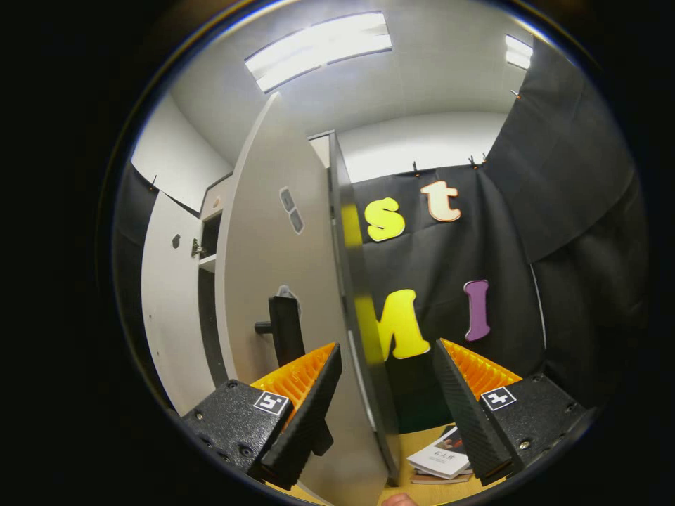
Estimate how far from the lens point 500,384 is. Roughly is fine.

6 centimeters

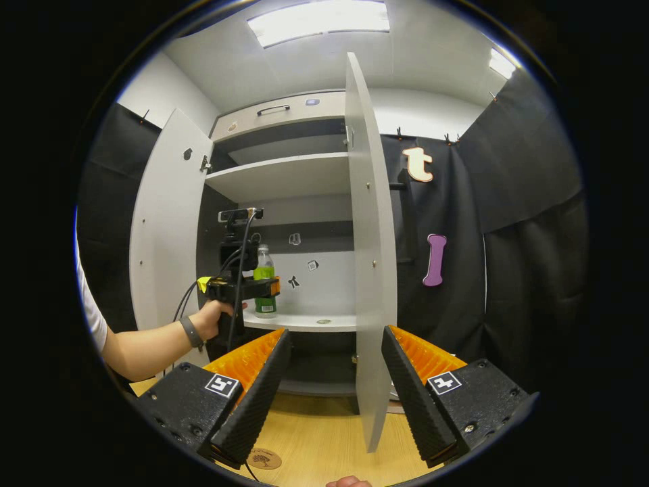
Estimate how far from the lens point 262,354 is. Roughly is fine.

11 centimeters

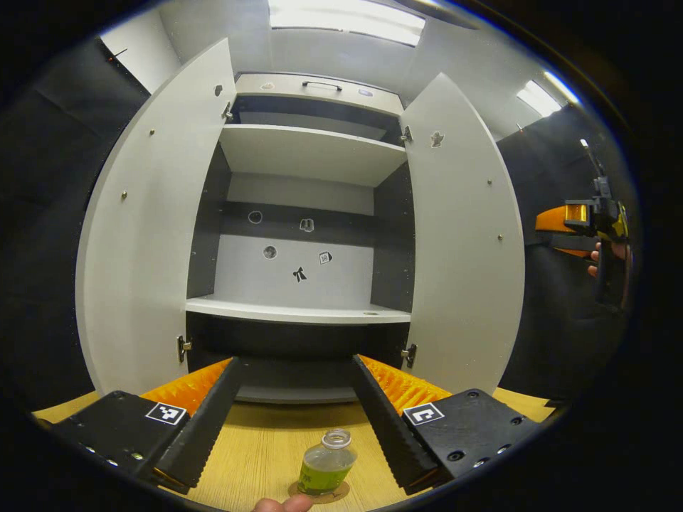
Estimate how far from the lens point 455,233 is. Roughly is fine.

36 centimeters

